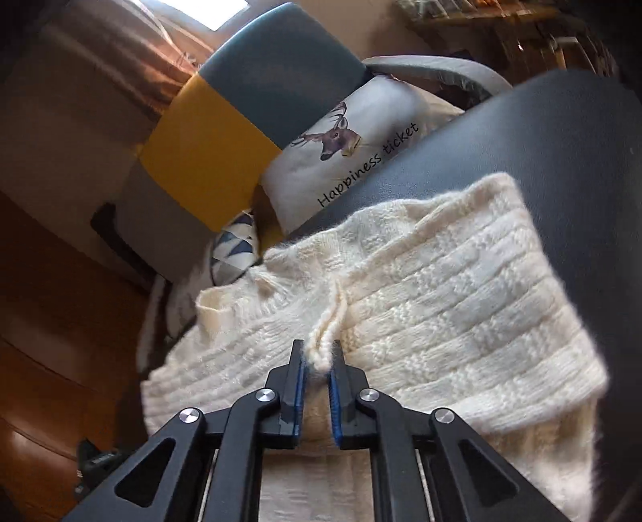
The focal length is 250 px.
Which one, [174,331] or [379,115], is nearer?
[379,115]

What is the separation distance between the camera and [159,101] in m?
0.601

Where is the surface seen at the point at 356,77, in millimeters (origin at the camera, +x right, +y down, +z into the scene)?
(115, -586, 529)

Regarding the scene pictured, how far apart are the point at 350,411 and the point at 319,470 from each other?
0.310 ft

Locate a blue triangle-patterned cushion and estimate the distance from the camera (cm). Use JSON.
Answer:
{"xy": [237, 257], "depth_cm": 63.7}

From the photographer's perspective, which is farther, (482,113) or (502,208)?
(482,113)

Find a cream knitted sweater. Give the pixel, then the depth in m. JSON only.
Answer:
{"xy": [441, 289], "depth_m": 0.125}

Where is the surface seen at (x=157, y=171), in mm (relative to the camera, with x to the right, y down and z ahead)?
(-560, -382, 675)

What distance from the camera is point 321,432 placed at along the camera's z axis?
13.0 centimetres

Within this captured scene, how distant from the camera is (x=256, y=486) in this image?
0.044 metres

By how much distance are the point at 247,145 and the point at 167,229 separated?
17.78 inches

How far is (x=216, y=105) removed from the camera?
1.843 feet

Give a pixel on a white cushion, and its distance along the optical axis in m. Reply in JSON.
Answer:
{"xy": [345, 157], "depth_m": 0.480}

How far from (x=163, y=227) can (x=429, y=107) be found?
0.947 metres

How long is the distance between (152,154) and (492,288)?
37.80 inches

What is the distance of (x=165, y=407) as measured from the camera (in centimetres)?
24.8

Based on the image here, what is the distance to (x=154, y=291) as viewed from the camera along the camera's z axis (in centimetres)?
90.0

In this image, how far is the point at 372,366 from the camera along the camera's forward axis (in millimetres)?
136

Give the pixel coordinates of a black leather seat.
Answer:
[542,133]

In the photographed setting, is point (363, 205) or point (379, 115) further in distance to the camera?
point (379, 115)

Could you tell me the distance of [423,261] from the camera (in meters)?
0.141
